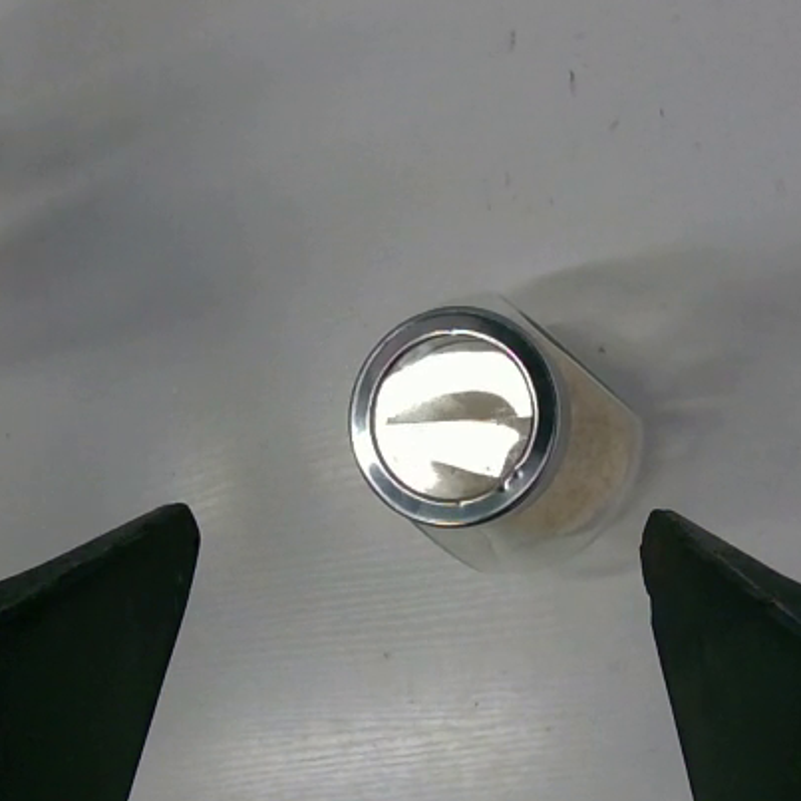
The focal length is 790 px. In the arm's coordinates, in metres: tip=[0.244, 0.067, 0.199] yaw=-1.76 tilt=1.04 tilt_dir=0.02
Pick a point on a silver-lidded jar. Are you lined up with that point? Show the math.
Silver-lidded jar: at (491, 442)
Going straight down, the gripper lands at: (554, 528)
Gap right in the picture ≈ -0.010 m
Gap up in the picture ≈ 0.026 m
Picture right, in the arm's axes = (cos(yaw), sin(yaw)) = (cos(-1.76), sin(-1.76)) = (-0.188, -0.982)
Picture up, in the arm's axes = (-sin(yaw), cos(yaw)) = (0.982, -0.188)
Move = gap right × picture right + gap up × picture up = -0.010 × (-0.188, -0.982) + 0.026 × (0.982, -0.188) = (0.027, 0.005) m
Target = tip + move = (0.244, 0.067) + (0.027, 0.005) = (0.271, 0.072) m
Distance to move = √(0.027² + 0.005²) = 0.027 m
Lined up (within 0.02 m)? 0.027 ≥ 0.02, so no
